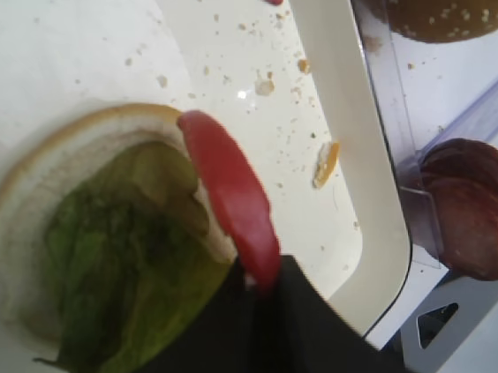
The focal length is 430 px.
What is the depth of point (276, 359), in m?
0.104
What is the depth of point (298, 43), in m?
0.183
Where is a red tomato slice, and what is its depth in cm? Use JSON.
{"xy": [237, 197], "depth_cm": 9.5}
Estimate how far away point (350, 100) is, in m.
0.190
